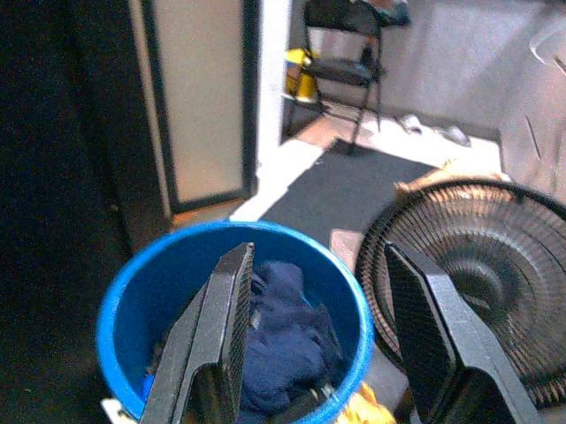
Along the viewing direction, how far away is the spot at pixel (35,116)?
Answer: 40.1 cm.
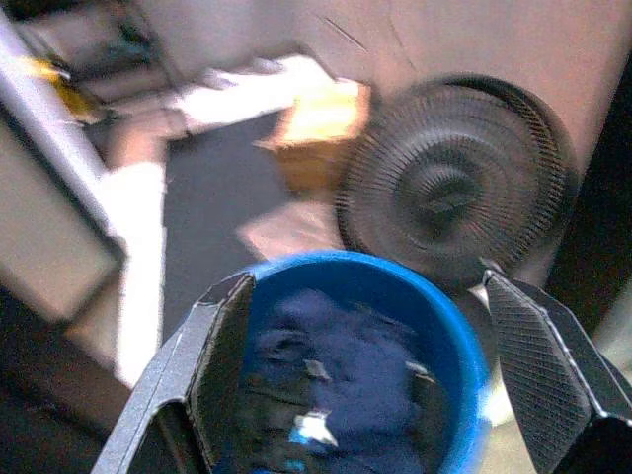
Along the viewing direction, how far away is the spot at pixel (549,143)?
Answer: 53.3 cm.
